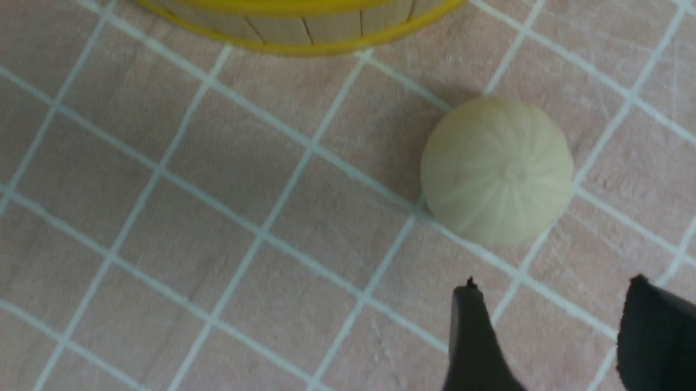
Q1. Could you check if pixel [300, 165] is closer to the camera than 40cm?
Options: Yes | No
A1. Yes

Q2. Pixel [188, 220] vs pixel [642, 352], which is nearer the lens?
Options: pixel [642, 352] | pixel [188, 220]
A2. pixel [642, 352]

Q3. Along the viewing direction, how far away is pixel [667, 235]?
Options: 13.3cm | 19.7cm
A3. 19.7cm

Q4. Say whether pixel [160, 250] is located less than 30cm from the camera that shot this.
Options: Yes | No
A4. Yes

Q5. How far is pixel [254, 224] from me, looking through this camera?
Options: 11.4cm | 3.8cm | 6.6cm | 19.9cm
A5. 19.9cm

